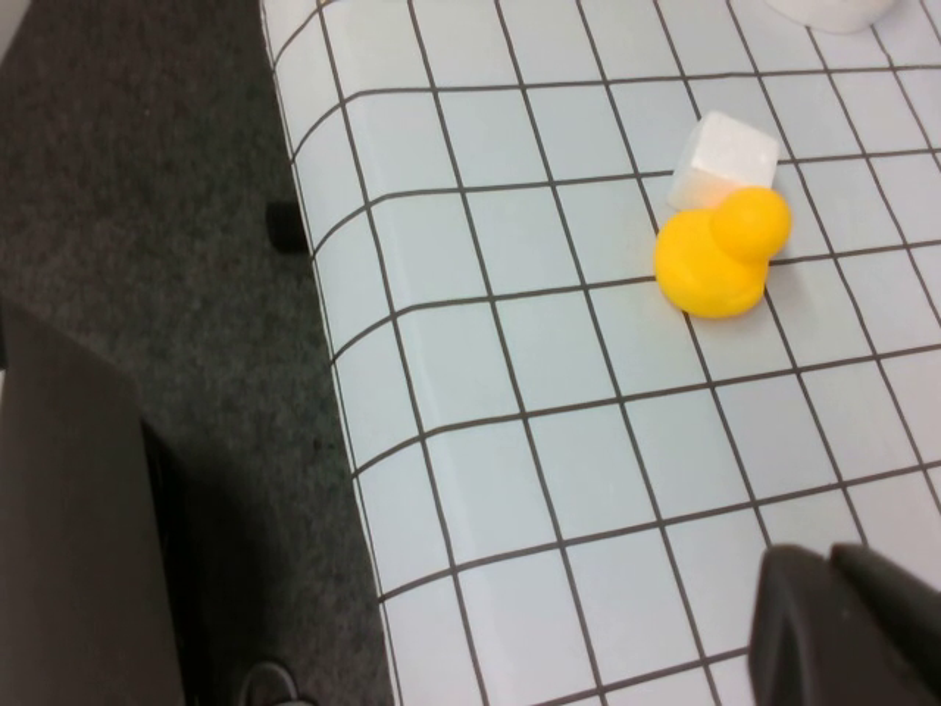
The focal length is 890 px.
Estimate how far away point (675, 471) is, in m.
0.355
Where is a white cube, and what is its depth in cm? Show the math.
Pixel: (724, 155)
Opposite edges: (683, 153), (757, 186)
Size in pixels = sqrt((757 - 683)**2 + (186 - 153)**2) = 81 px
Real size ~ 3.5 cm
Depth = focal length * real size / size in pixels = 890 * 3.5 / 81 = 38.5 cm
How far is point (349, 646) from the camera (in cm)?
92.1
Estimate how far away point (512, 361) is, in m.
0.357
